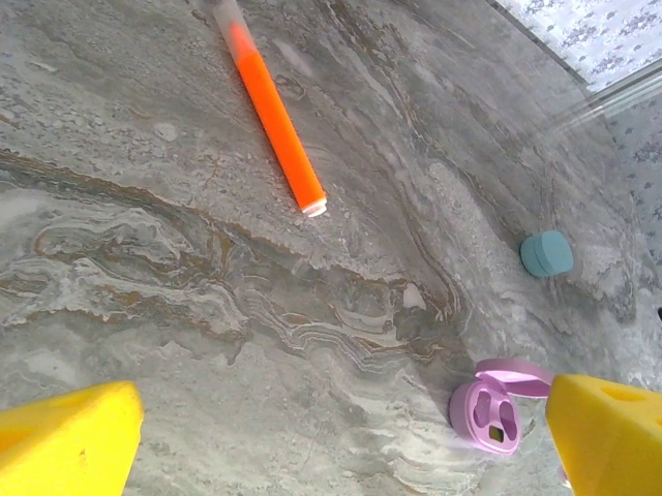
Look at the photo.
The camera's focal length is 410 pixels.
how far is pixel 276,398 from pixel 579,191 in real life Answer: approximately 51.0 cm
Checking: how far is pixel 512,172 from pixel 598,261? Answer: approximately 18.7 cm
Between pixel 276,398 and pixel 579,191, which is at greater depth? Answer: pixel 579,191
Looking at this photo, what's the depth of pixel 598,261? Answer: approximately 50.1 cm
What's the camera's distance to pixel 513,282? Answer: approximately 36.0 cm
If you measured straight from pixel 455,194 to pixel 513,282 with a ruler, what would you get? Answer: approximately 9.6 cm
